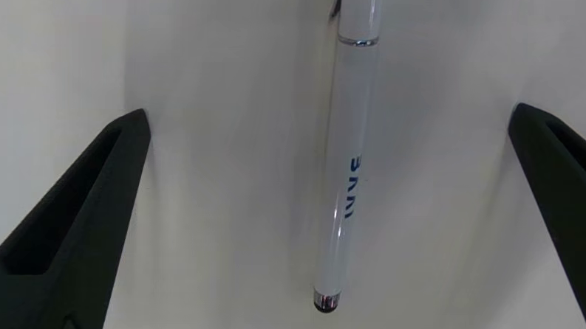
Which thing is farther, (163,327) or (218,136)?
(163,327)

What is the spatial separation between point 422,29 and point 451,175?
0.143 ft

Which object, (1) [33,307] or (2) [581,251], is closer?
(1) [33,307]

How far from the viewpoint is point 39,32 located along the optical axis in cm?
11.2

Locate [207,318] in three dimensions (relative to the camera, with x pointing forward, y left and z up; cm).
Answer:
(16.6, 2.9, -5.3)

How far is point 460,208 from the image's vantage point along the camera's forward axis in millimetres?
139

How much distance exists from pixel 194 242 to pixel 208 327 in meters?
0.04

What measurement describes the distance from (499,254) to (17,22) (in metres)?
0.15

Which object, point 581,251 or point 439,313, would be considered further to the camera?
point 439,313

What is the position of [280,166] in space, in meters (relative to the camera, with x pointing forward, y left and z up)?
(0.132, 0.003, 0.000)

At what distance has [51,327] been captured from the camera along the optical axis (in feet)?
0.23

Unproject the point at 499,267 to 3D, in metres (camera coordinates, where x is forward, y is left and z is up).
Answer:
(0.151, -0.066, -0.033)

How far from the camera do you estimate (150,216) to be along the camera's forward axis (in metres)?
0.14

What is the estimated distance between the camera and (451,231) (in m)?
0.14

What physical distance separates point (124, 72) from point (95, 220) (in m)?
0.05

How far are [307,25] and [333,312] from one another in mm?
99

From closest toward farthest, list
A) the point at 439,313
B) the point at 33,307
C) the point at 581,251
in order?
the point at 33,307, the point at 581,251, the point at 439,313

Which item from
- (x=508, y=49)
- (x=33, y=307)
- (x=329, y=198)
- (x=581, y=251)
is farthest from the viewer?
(x=329, y=198)

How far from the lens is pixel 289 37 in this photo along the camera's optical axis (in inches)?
4.39

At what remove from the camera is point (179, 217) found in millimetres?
142

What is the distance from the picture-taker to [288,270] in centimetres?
15.3

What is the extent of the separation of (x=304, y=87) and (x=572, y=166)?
0.06 m

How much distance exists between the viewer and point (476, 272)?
0.501 ft
